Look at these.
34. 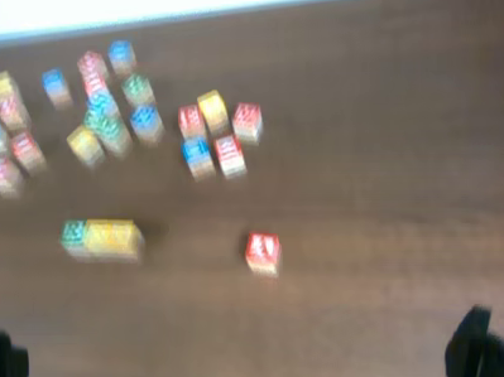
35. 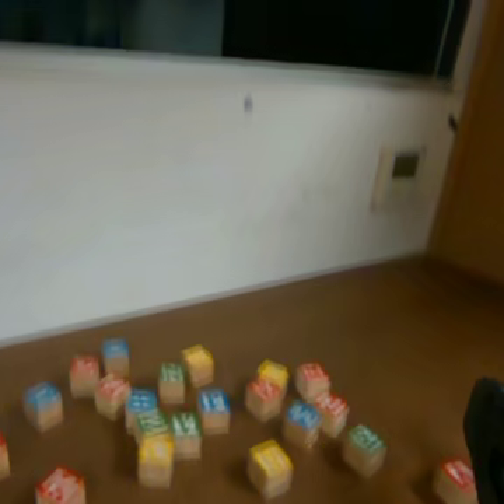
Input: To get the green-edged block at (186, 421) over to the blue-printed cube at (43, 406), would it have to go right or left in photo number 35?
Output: left
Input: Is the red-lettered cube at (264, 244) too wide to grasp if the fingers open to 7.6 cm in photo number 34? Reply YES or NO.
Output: NO
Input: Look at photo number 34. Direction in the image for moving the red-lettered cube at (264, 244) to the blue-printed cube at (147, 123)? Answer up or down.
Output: up
